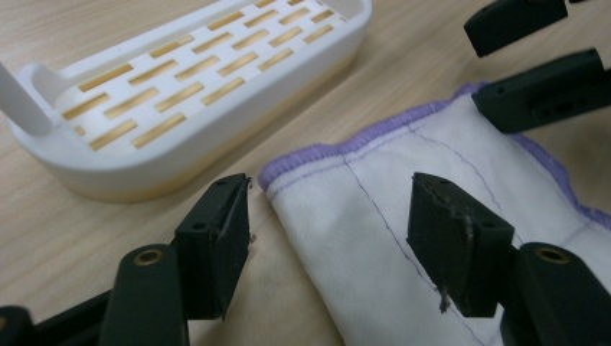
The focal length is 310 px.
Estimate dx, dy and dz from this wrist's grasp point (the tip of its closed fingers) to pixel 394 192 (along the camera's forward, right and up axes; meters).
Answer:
(0.002, 0.023, 0.000)

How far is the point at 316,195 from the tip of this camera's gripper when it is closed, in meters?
0.007

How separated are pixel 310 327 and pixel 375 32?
0.17m

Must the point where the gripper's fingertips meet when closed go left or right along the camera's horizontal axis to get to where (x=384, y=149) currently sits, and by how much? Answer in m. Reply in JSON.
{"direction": "right", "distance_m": 0.025}

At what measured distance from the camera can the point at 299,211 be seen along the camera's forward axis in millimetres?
114

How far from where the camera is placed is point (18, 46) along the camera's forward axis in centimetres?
14.4

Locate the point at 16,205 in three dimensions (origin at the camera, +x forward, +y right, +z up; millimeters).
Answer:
(109, -101, -11)

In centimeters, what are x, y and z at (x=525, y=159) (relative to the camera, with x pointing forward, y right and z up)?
(14.5, 10.3, 0.7)

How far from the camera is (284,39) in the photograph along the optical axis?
15.6 centimetres

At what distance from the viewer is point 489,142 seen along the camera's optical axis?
0.15 metres

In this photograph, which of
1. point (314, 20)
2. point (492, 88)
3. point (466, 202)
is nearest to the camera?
point (466, 202)

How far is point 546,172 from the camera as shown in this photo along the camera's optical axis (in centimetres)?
14.4

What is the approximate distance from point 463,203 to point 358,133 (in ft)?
0.25

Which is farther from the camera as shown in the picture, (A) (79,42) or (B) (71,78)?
(A) (79,42)

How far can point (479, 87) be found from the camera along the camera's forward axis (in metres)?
0.16

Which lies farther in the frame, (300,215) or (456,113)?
(456,113)

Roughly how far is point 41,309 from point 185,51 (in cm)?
11.1

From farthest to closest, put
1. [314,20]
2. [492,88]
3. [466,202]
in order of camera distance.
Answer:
[314,20] → [492,88] → [466,202]

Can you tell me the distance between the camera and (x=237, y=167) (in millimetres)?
129

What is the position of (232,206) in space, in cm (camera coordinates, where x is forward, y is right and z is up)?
(8.1, -1.9, -0.9)

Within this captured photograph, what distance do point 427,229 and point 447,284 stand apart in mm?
15

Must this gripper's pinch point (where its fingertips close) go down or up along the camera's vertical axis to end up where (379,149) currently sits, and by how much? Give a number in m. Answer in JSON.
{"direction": "up", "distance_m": 0.018}

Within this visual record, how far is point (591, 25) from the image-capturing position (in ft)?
0.77

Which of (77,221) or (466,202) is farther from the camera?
(77,221)

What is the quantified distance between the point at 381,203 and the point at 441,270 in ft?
0.12

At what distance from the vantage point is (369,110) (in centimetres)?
15.7
